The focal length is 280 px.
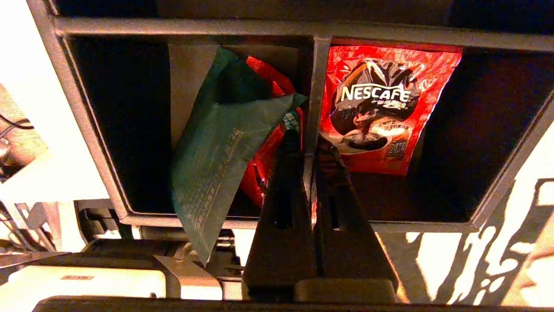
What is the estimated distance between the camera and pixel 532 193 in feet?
2.403

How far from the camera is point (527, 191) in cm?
72.8

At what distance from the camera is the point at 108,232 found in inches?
23.33

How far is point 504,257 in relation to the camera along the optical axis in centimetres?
86.4
